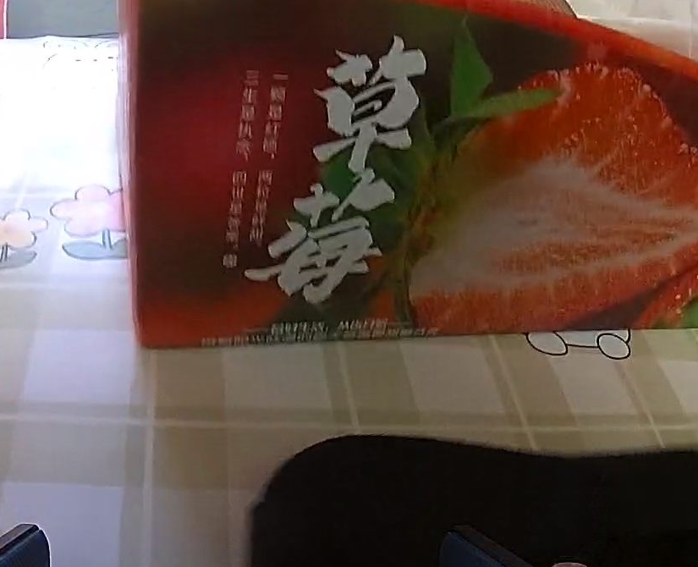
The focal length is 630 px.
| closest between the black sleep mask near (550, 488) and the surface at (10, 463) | surface at (10, 463) |
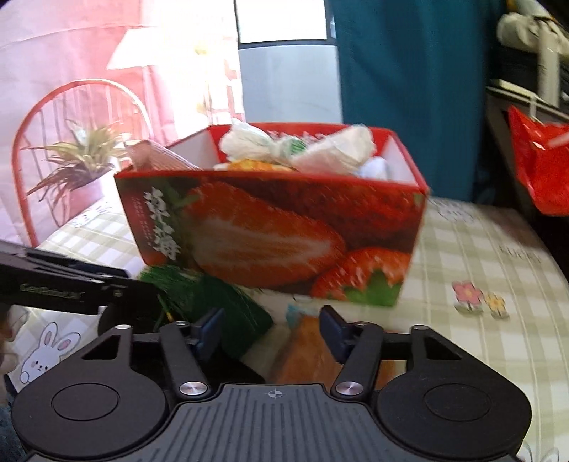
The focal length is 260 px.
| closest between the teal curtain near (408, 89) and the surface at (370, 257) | surface at (370, 257) |
